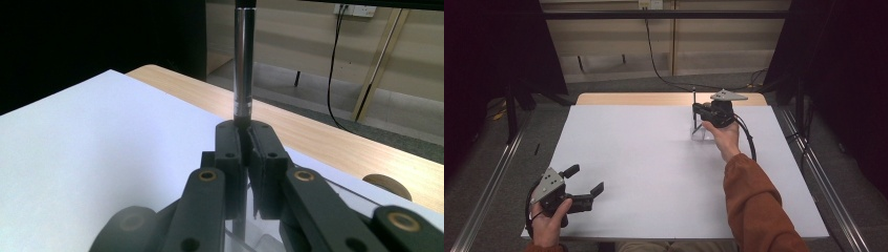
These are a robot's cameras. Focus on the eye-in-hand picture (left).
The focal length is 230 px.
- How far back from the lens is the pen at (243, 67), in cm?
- approximately 9.5 cm
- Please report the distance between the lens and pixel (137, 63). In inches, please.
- approximately 45.0 in
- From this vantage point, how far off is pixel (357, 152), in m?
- approximately 0.308 m
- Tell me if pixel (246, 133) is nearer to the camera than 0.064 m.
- no
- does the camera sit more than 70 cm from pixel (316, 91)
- yes
